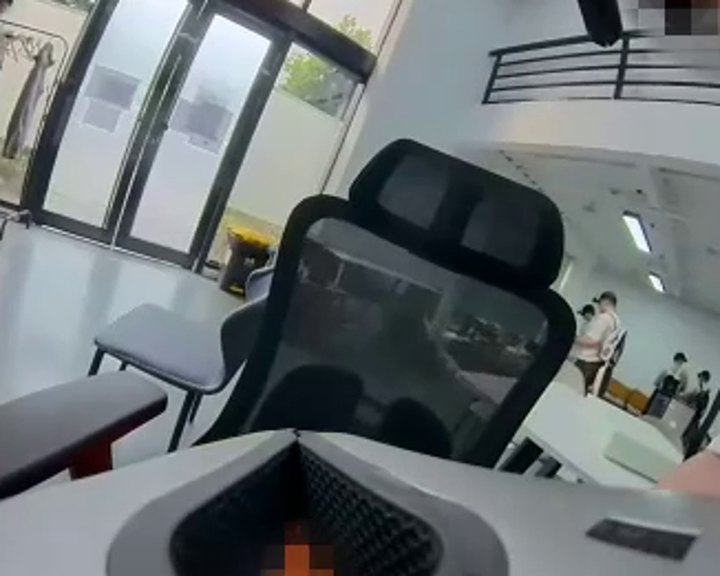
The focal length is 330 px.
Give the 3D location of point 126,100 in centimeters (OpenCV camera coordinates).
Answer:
(-191.8, -158.0, 211.6)

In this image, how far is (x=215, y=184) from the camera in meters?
2.783

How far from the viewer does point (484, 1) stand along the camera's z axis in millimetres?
3192

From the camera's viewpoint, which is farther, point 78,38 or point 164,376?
point 78,38

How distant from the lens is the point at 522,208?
529mm

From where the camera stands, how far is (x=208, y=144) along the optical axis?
8.631 feet

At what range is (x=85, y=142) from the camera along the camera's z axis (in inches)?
80.81

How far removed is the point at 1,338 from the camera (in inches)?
37.57

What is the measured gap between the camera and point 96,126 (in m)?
2.057

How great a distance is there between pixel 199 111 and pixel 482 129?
2.871m

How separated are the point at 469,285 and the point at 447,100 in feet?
11.818

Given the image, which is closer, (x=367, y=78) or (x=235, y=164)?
(x=235, y=164)

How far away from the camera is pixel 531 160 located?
12.750ft

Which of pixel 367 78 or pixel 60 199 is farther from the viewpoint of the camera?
pixel 367 78

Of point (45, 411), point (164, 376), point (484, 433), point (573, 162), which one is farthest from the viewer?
point (573, 162)

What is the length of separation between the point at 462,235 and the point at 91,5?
133.84 inches

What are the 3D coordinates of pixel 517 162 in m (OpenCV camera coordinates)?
(2.122, -1.611, 4.126)

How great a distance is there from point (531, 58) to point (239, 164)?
3372 millimetres

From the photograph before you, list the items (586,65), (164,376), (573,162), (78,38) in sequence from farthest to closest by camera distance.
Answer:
(573,162) > (586,65) > (78,38) > (164,376)

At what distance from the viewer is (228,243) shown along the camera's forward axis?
2.871m

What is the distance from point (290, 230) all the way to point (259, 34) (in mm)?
3034

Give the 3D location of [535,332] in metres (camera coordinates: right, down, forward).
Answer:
(0.303, 0.078, 0.560)

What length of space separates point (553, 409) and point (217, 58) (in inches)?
130.23
